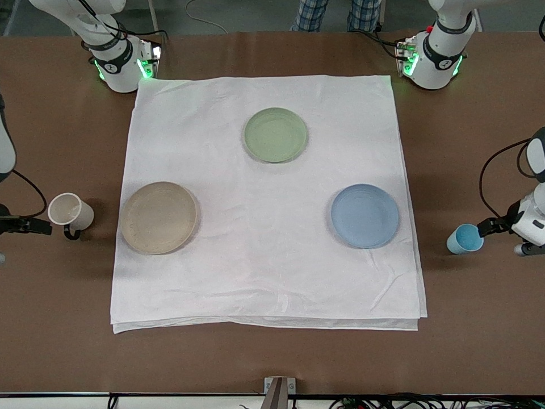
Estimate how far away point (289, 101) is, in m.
1.253
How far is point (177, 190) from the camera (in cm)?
114.3
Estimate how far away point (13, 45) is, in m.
1.377
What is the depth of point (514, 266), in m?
1.060
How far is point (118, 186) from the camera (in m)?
1.168
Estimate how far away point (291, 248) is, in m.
1.081
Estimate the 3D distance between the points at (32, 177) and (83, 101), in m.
0.312
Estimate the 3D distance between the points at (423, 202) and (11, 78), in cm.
149.7
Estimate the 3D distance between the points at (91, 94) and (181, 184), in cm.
50.8
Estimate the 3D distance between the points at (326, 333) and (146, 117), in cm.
90.3
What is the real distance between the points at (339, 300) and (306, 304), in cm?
9.4
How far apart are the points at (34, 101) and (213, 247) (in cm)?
85.4
